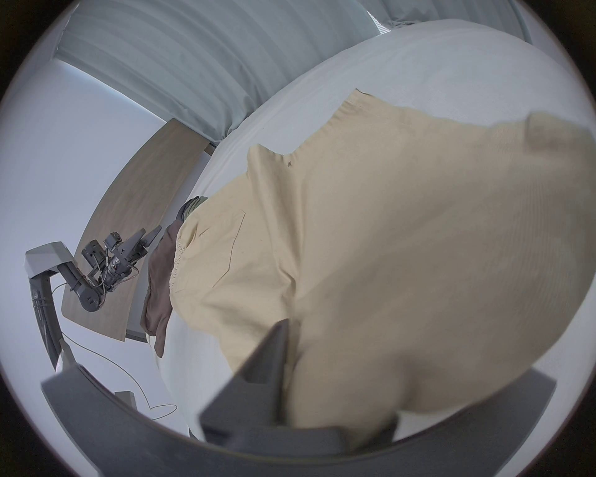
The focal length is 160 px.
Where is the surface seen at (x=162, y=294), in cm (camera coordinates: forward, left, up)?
(34.9, 37.1, -15.3)

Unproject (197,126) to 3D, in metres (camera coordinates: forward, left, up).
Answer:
(0.998, 0.800, 0.906)

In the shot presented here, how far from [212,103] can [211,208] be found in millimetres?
1202

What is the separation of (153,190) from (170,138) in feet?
1.530

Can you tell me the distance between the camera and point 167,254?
404 mm

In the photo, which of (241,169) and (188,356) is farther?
(241,169)

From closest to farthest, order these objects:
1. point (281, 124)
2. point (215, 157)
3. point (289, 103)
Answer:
1. point (281, 124)
2. point (289, 103)
3. point (215, 157)

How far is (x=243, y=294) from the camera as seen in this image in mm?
149

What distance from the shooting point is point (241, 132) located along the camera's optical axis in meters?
0.701

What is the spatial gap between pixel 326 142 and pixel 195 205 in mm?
435

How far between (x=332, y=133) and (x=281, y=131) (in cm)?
18.1

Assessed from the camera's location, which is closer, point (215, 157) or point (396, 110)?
point (396, 110)

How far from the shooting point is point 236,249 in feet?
0.681

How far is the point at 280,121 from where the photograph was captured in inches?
14.19

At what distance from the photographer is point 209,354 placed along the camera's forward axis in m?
0.167

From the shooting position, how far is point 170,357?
25.1cm

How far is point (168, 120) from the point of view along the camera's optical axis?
0.880 meters

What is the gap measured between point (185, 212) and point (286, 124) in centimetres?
40.3

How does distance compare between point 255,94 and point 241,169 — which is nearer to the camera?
point 241,169

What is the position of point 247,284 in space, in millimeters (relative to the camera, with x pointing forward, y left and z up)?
(157, 51, -47)

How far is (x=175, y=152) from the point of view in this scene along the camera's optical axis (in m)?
0.902

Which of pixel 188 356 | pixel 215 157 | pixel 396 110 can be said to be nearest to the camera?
pixel 396 110

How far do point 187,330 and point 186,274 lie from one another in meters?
0.109
